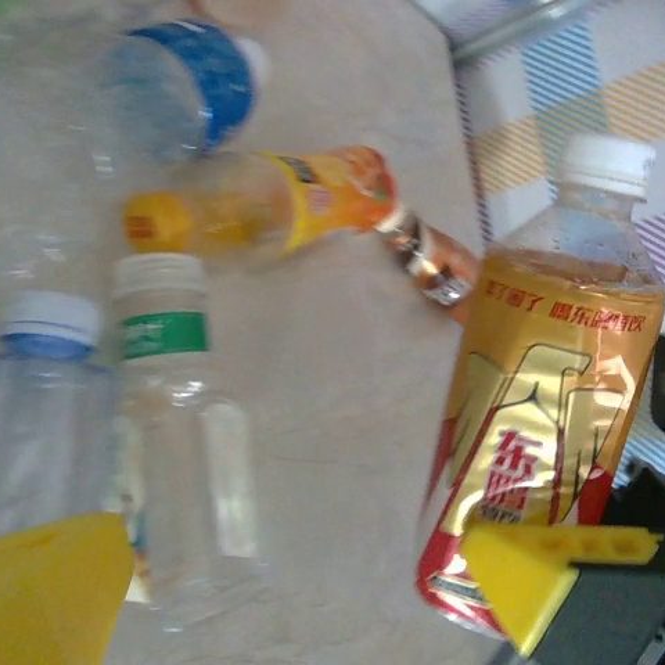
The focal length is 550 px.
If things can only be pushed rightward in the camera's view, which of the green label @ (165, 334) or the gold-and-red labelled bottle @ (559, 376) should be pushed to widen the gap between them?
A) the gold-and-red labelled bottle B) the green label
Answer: A
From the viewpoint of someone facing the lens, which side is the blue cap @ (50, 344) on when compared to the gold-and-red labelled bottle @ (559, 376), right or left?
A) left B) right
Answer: B
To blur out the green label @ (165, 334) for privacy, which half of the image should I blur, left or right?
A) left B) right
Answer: A
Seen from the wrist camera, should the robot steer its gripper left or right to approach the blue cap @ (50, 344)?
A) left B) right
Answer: A
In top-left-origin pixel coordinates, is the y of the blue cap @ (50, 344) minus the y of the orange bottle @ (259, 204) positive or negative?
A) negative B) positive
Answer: B
